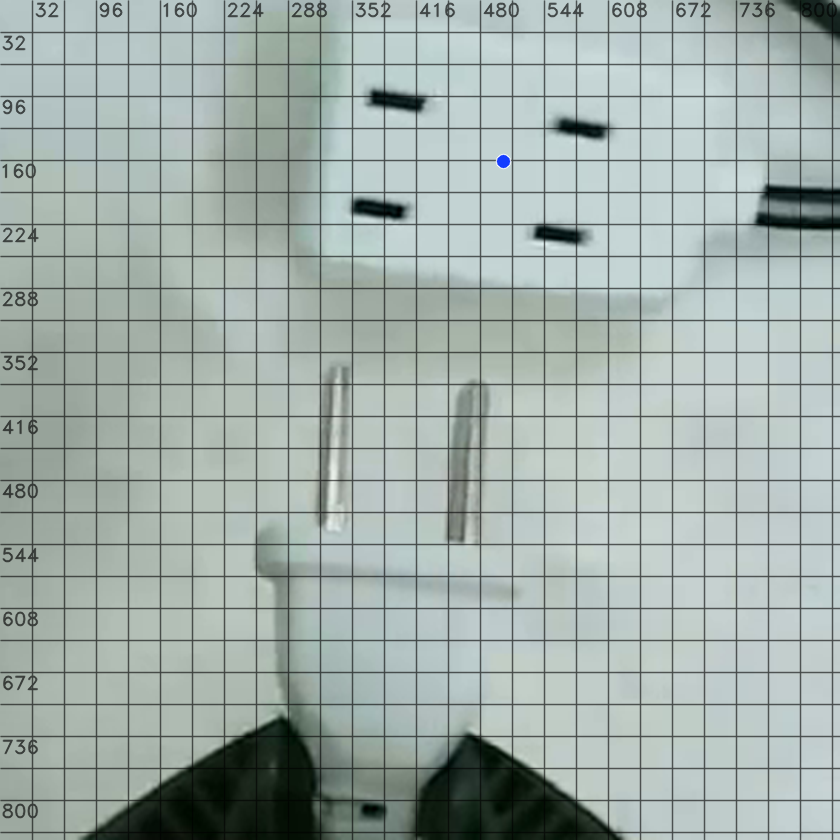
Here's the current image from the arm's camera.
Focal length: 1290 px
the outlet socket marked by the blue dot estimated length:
2.2 inches
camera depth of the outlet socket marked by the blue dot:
5.9 inches
